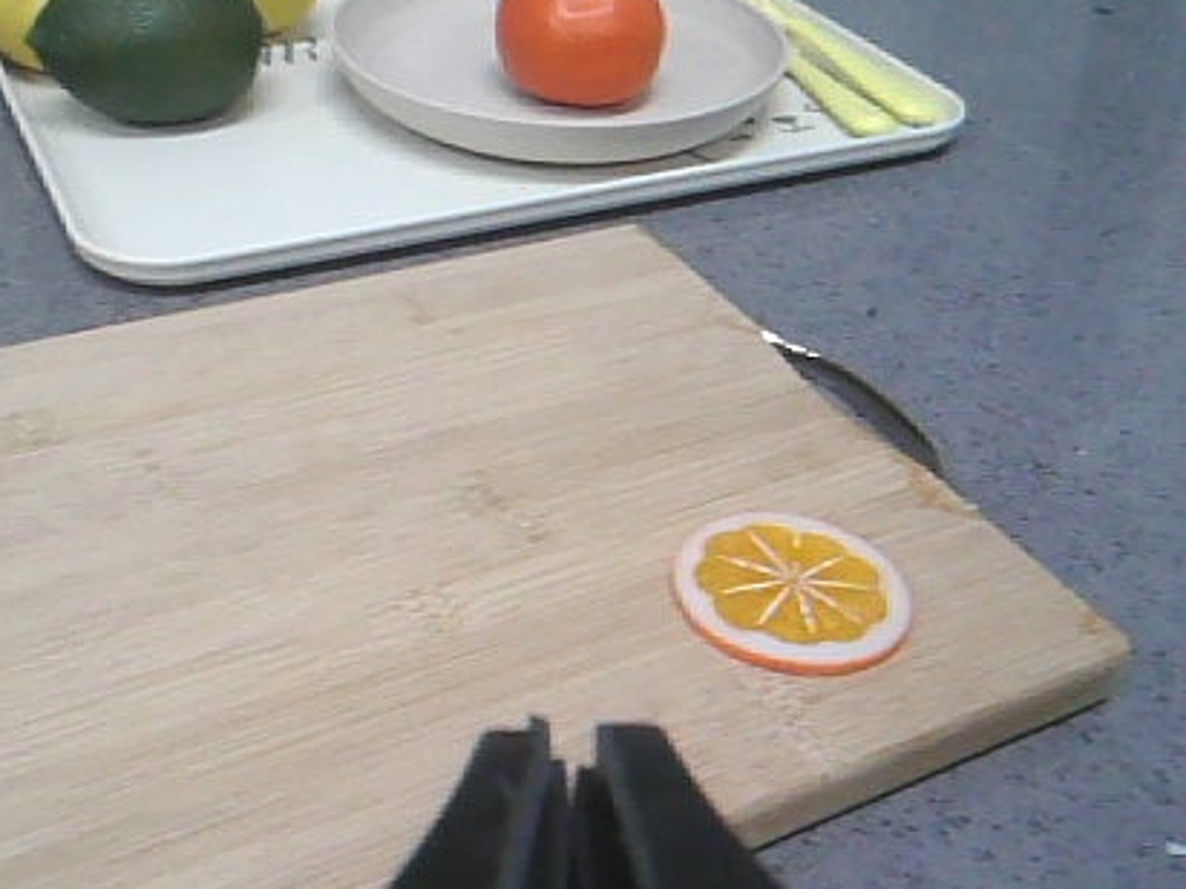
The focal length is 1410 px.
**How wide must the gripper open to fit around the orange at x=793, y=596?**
I'd put it at 5.8 centimeters.

